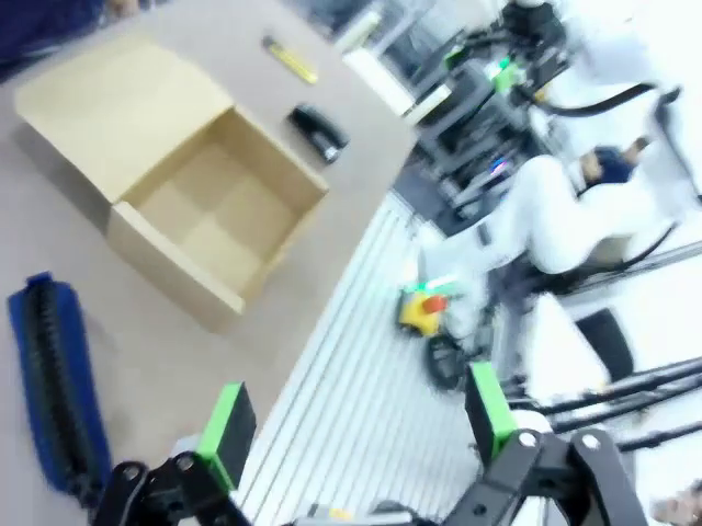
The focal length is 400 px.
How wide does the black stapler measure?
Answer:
around 5.3 centimetres
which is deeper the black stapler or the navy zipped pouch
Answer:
the black stapler
